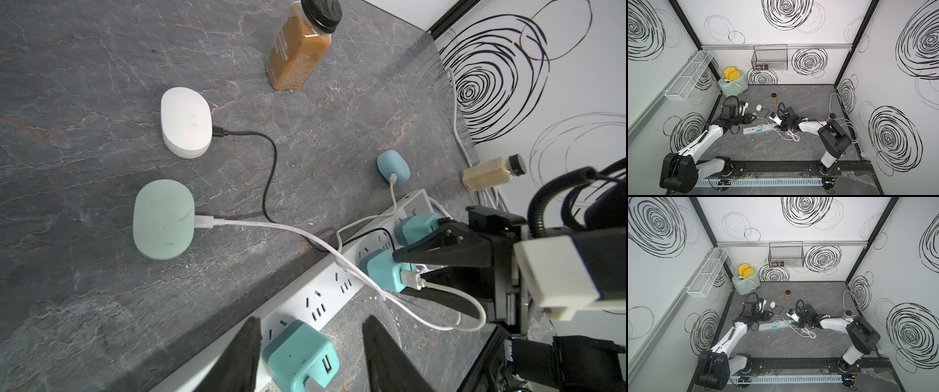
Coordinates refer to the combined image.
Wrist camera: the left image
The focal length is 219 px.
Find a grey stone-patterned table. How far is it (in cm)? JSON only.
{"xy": [101, 68], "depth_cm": 19.3}
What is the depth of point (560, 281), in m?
0.11
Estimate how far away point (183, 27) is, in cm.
24.4
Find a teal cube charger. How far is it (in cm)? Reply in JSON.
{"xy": [380, 270], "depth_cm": 24.3}
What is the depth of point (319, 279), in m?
0.23
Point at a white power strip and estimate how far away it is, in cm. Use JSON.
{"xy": [306, 307], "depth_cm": 21.1}
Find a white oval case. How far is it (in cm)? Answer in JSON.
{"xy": [186, 122], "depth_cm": 19.4}
